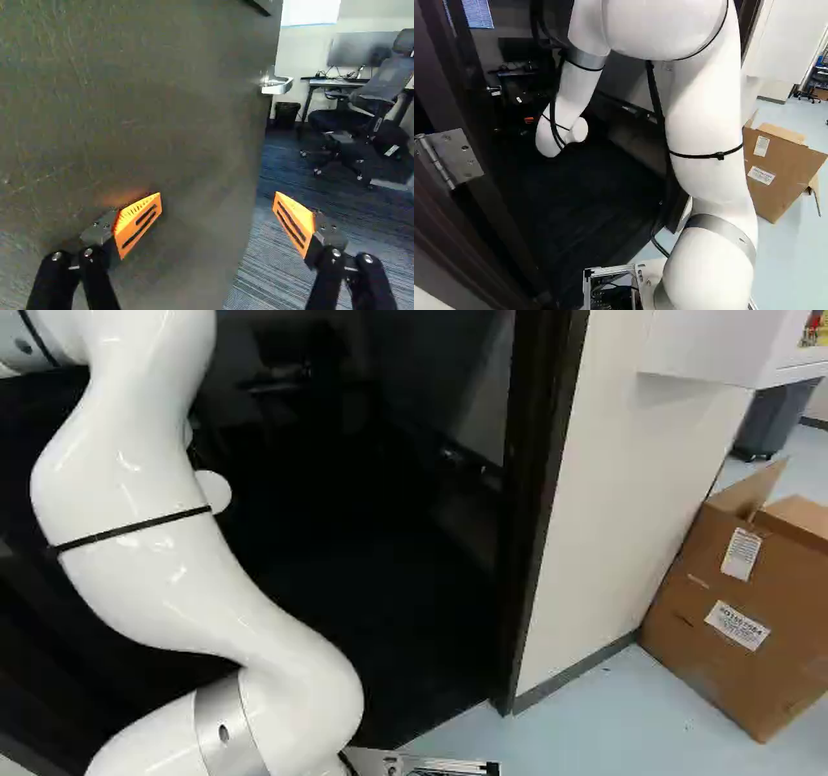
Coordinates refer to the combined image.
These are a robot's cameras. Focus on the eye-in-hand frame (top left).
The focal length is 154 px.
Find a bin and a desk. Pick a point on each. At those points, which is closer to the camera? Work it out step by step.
Bin: pixel (285, 115), depth ≈ 252.2 cm
Desk: pixel (330, 82), depth ≈ 189.7 cm
Depths: 189.7 < 252.2
Answer: desk
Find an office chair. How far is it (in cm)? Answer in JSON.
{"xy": [372, 106], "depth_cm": 129.1}
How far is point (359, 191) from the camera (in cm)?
137.2
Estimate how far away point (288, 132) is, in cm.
250.4
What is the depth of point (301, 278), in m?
0.867
